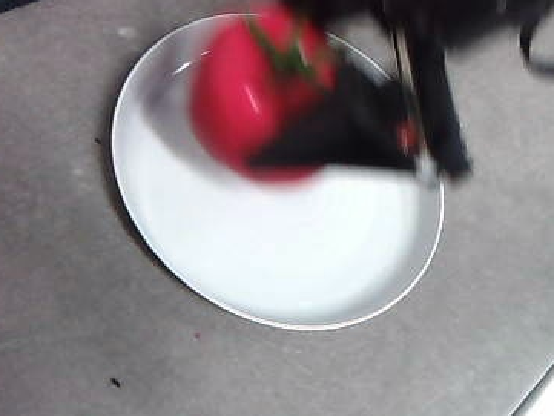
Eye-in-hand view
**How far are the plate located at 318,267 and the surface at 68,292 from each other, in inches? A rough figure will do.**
5 in.

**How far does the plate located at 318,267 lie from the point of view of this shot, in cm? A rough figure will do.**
38 cm.

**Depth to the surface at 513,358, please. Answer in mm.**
399 mm.

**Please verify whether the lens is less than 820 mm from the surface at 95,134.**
Yes.

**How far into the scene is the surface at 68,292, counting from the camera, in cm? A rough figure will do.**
33 cm.

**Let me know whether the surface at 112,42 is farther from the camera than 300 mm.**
Yes.

